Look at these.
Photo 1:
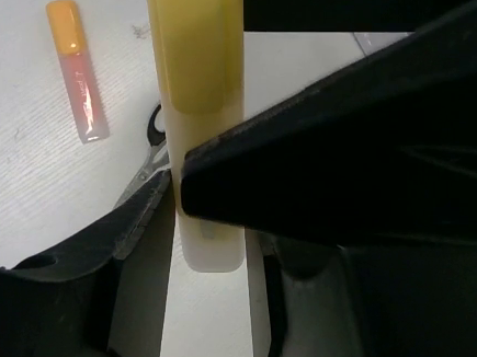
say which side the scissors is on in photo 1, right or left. Left
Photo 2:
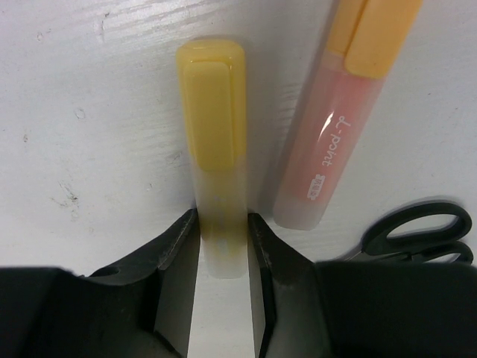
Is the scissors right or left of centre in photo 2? Right
